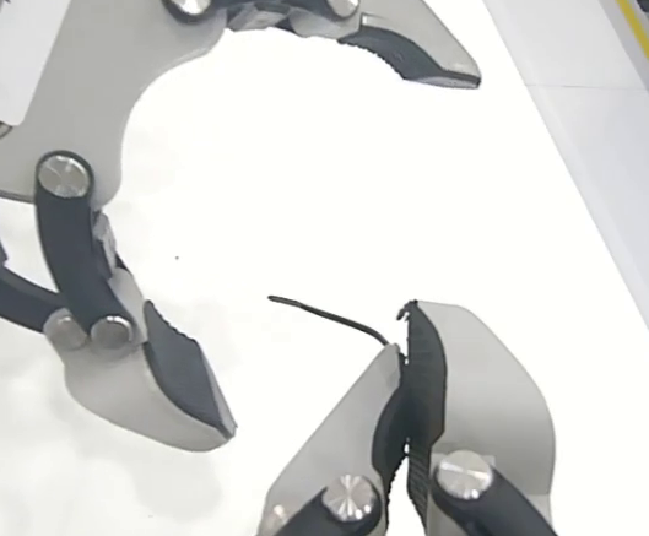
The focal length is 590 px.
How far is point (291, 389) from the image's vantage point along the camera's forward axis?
0.326m

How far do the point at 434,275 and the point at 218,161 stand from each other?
16.5 centimetres

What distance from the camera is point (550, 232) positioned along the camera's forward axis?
478 millimetres

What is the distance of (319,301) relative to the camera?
360 mm

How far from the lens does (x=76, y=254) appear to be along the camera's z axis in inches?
4.94

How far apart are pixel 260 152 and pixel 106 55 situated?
0.278 metres

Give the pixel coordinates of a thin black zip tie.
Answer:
(334, 318)

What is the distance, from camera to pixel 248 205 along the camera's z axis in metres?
0.375

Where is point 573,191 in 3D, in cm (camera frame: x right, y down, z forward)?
(24.7, -7.2, 51.8)

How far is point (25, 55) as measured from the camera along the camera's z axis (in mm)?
117

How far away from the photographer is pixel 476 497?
0.254ft

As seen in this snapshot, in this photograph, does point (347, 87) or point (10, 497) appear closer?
point (10, 497)

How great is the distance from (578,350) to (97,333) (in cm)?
39.9

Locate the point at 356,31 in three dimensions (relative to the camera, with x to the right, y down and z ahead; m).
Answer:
(0.010, -0.056, 0.144)

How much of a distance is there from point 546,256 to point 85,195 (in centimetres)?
41.8

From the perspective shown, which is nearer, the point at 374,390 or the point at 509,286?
the point at 374,390

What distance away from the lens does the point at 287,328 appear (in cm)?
34.4

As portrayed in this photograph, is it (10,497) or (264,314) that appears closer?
(10,497)
